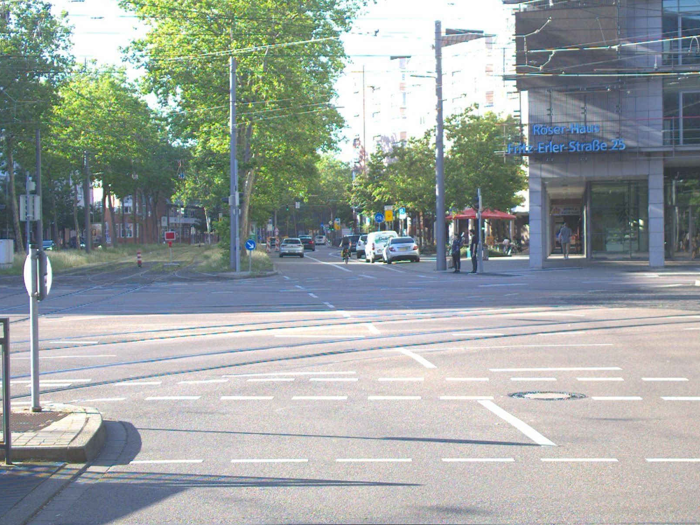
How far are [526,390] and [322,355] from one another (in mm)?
5304

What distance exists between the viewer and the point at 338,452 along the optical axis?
35.2 feet

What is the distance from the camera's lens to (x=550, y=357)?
18.6 metres

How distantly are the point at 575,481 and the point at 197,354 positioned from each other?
1124 centimetres

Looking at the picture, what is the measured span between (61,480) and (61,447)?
0.80 m

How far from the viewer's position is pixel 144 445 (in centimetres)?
1121

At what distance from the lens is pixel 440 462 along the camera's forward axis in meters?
10.3

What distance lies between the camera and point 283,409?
44.0 feet

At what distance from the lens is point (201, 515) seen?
830 cm

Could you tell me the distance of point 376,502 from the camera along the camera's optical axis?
8678 millimetres

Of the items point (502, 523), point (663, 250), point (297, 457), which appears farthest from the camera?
point (663, 250)

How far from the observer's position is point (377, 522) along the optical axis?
818 centimetres

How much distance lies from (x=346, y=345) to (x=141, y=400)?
23.9 feet

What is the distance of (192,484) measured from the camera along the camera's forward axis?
30.8 ft

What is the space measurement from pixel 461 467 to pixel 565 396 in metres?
4.71

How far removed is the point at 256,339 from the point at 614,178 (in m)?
48.0

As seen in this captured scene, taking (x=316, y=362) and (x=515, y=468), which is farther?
(x=316, y=362)

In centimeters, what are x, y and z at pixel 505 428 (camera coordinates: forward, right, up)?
(1204, 125, -132)

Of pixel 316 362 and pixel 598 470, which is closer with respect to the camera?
pixel 598 470

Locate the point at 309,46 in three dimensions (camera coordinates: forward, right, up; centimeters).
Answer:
(7164, -196, 1024)

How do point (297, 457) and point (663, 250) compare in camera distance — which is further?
point (663, 250)

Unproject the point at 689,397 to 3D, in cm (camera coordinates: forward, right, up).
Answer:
(1439, 327, -129)

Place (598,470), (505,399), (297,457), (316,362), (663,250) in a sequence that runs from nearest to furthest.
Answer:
1. (598,470)
2. (297,457)
3. (505,399)
4. (316,362)
5. (663,250)
